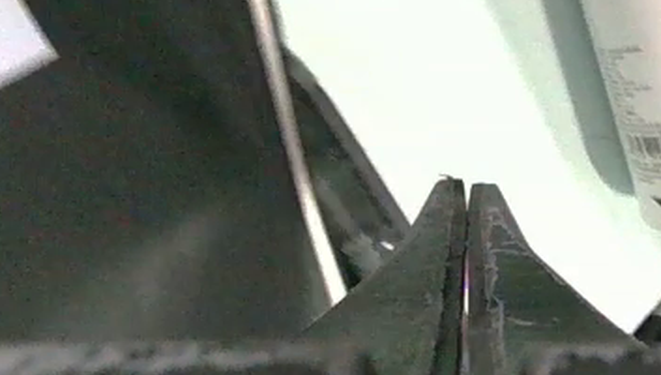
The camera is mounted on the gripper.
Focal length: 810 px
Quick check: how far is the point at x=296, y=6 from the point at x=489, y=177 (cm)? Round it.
10
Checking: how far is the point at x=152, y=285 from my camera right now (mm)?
205
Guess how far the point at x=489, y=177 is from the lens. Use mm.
294
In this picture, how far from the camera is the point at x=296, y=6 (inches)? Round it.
10
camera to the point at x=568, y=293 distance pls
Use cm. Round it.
9
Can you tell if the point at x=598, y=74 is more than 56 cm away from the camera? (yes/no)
no
